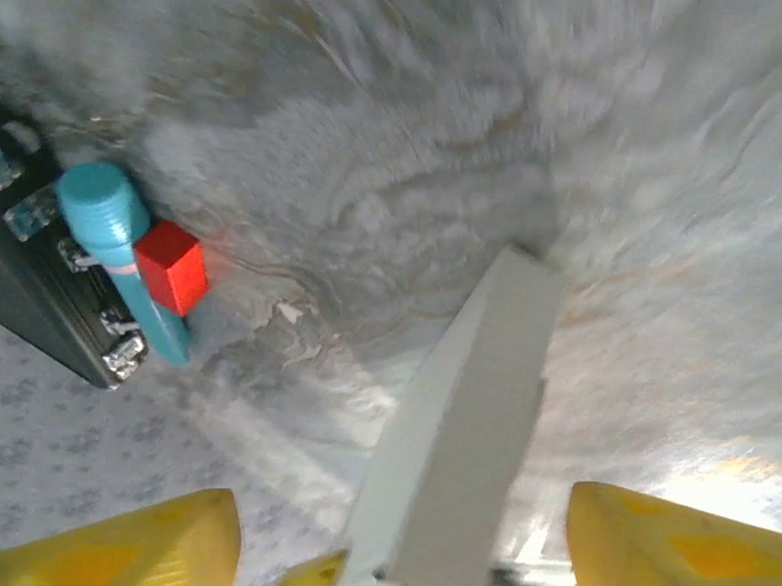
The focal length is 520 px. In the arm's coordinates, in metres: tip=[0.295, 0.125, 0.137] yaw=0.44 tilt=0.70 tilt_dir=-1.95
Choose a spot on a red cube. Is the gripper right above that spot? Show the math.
Red cube: pixel (172, 266)
Where the gripper would land: (612, 147)
Gap right in the image ≈ -0.228 m
Gap up in the image ≈ -0.141 m
Image right, in the arm's axes = (cos(yaw), sin(yaw)) = (cos(0.44), sin(0.44)) = (0.905, 0.426)
Image up, in the arm's axes = (-sin(yaw), cos(yaw)) = (-0.426, 0.905)
Move = gap right × image right + gap up × image up = -0.228 × (0.905, 0.426) + (-0.141) × (-0.426, 0.905) = (-0.146, -0.225) m
New position = tip + move = (0.295, 0.125) + (-0.146, -0.225) = (0.149, -0.100) m
Distance to move = √((-0.146)² + (-0.225)²) = 0.268 m
Lined up (within 0.02 m)? 0.268 ≥ 0.02, so no
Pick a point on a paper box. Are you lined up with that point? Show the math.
Paper box: pixel (463, 447)
Where the gripper would land: (612, 147)
Gap right in the image ≈ -0.003 m
Gap up in the image ≈ -0.053 m
Image right, in the arm's axes = (cos(yaw), sin(yaw)) = (cos(0.44), sin(0.44)) = (0.905, 0.426)
Image up, in the arm's axes = (-sin(yaw), cos(yaw)) = (-0.426, 0.905)
Move = gap right × image right + gap up × image up = -0.003 × (0.905, 0.426) + (-0.053) × (-0.426, 0.905) = (0.020, -0.049) m
New position = tip + move = (0.295, 0.125) + (0.020, -0.049) = (0.315, 0.076) m
Distance to move = √(0.020² + (-0.049)²) = 0.053 m
Lined up (within 0.02 m)? 0.053 ≥ 0.02, so no
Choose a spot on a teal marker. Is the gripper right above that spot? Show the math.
Teal marker: pixel (115, 246)
Where the gripper would land: (612, 147)
Gap right in the image ≈ -0.260 m
Gap up in the image ≈ -0.130 m
Image right, in the arm's axes = (cos(yaw), sin(yaw)) = (cos(0.44), sin(0.44)) = (0.905, 0.426)
Image up, in the arm's axes = (-sin(yaw), cos(yaw)) = (-0.426, 0.905)
Move = gap right × image right + gap up × image up = -0.260 × (0.905, 0.426) + (-0.130) × (-0.426, 0.905) = (-0.180, -0.228) m
New position = tip + move = (0.295, 0.125) + (-0.180, -0.228) = (0.115, -0.103) m
Distance to move = √((-0.180)² + (-0.228)²) = 0.290 m
Lined up (within 0.02 m)? 0.290 ≥ 0.02, so no
